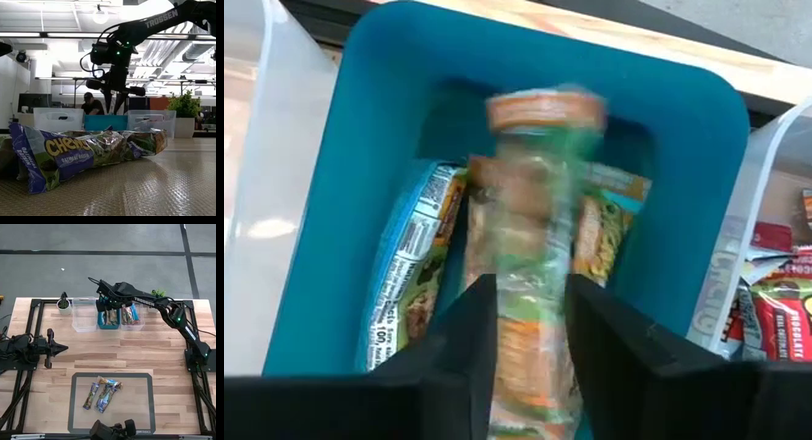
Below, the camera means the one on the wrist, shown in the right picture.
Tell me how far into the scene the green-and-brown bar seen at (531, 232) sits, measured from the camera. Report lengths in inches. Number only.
5.8

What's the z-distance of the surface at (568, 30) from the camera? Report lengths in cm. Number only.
18.2

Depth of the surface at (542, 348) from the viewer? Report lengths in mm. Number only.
146

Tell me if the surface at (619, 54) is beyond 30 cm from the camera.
No

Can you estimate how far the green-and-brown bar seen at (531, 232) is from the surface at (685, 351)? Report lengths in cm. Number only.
8.6

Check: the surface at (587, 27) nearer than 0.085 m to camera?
No

